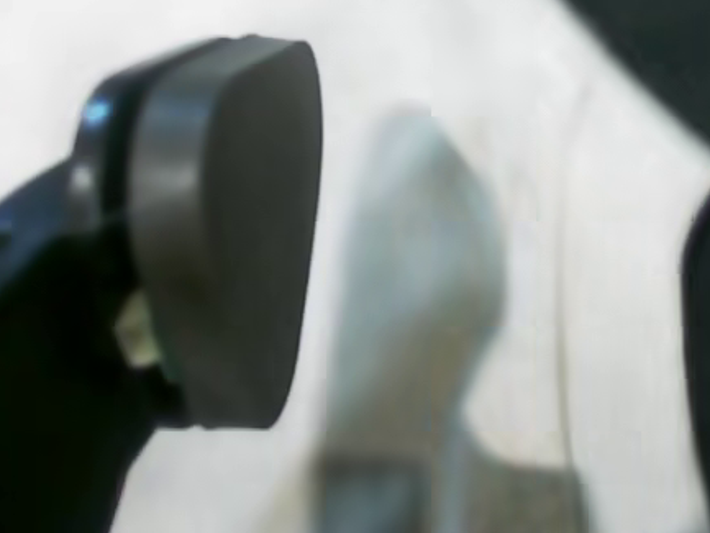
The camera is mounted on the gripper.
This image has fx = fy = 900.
Operator: Which is further into the scene, the spot at pixel (41,150) or the spot at pixel (400,461)? Use a full sentence.
Robot: Of the spot at pixel (41,150) and the spot at pixel (400,461), the one farther from the camera is the spot at pixel (41,150).
Operator: Which one is less deep in the scene, the spot at pixel (617,209) or the spot at pixel (74,27)? Use a full sentence.
Robot: Measured from the camera, the closer of the spot at pixel (617,209) and the spot at pixel (74,27) is the spot at pixel (617,209).
Operator: Distance between the spot at pixel (648,173) and the spot at pixel (379,348) please
Answer in inches. No need to be exact. Use a full sentence.
Robot: The segment joining the spot at pixel (648,173) and the spot at pixel (379,348) has a length of 2 inches.
Operator: From the camera, how far is the spot at pixel (648,173) in inches? No need to be exact. Use a full sentence.
Robot: The spot at pixel (648,173) has a depth from the camera of 5 inches.
Operator: how far is it the spot at pixel (617,209) to the spot at pixel (74,27)
Answer in inches. No need to be exact. Use a full sentence.
Robot: distance from the spot at pixel (617,209) to the spot at pixel (74,27) is roughly 4 inches
Operator: Report the depth value at the spot at pixel (379,348). Answer in inches. No need to be exact. Use a full sentence.
Robot: In camera coordinates, the spot at pixel (379,348) has a depth of 6 inches.
